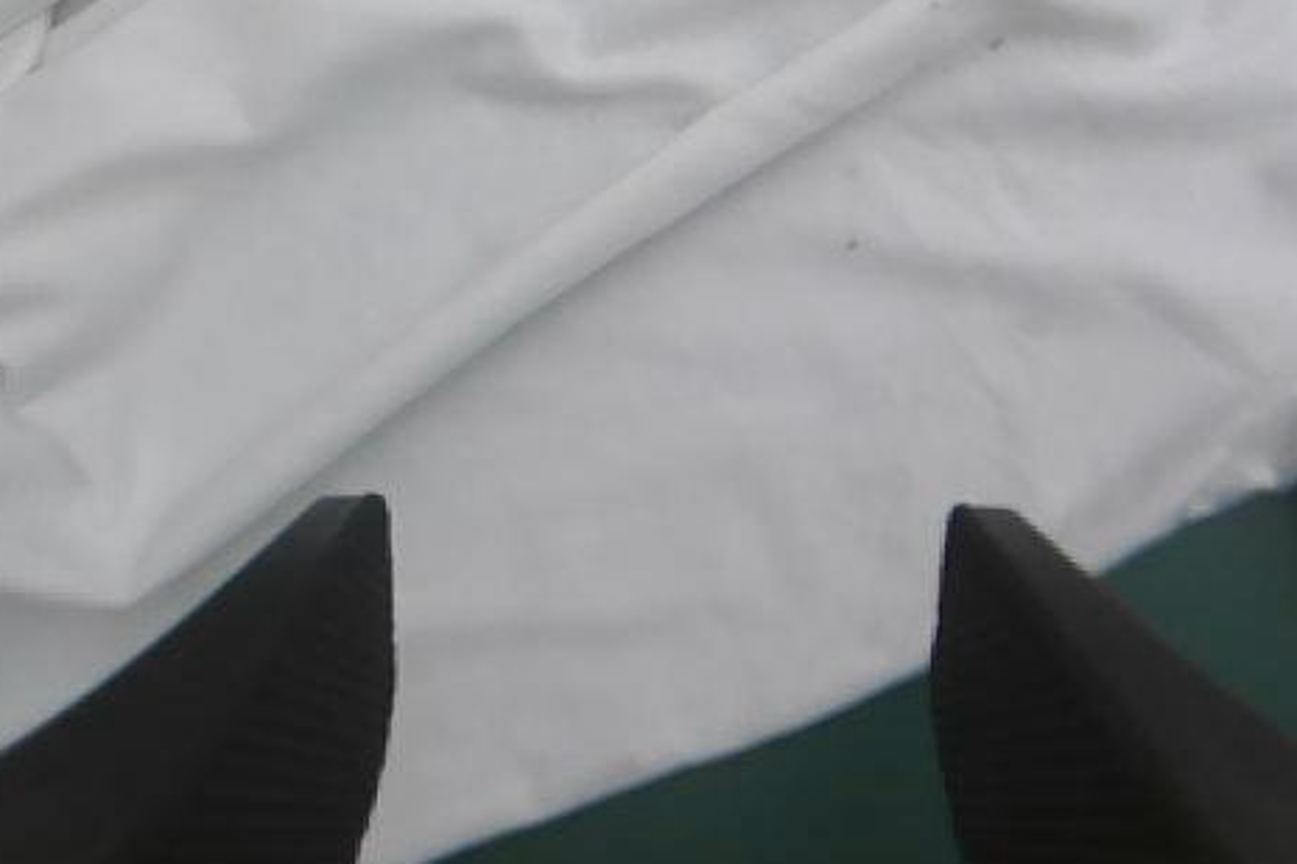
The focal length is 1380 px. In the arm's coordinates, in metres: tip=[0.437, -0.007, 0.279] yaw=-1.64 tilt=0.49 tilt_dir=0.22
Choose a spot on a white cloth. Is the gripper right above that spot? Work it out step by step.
White cloth: at (680, 107)
Going straight down, the gripper lands at: (773, 477)
Error right in the image: about -0.022 m
Error up in the image: about 0.083 m
Image right, in the arm's axes = (cos(yaw), sin(yaw)) = (cos(-1.64), sin(-1.64)) = (-0.069, -0.998)
Image up, in the arm's axes = (-sin(yaw), cos(yaw)) = (0.998, -0.069)
Move = error right * image right + error up * image up = -0.022 * (-0.069, -0.998) + 0.083 * (0.998, -0.069) = (0.084, 0.016) m
New position = tip + move = (0.437, -0.007) + (0.084, 0.016) = (0.521, 0.009) m
Length of the move = sqrt(0.084^2 + 0.016^2) = 0.086 m
Lined up (within 0.02 m)? 0.086 >= 0.02, so no
